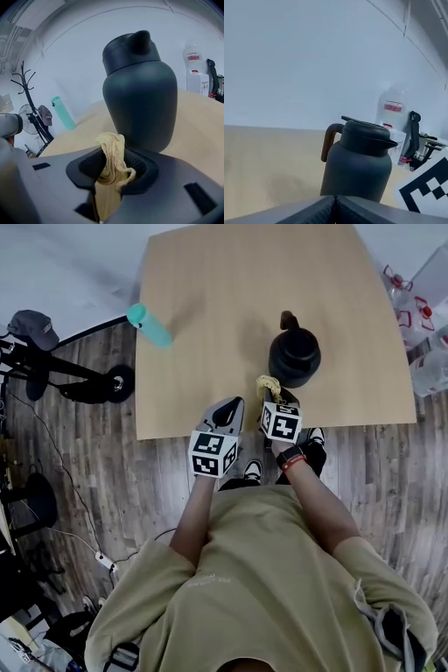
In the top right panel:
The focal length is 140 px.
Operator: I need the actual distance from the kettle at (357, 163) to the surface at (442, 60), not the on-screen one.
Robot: 379 cm.
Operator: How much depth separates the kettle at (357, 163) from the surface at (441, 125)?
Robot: 307 cm.
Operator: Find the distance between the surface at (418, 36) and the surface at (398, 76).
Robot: 99 cm.
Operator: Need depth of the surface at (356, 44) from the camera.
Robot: 135 cm.
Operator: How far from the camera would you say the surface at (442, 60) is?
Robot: 276 cm.
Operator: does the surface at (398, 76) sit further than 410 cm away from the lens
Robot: No.
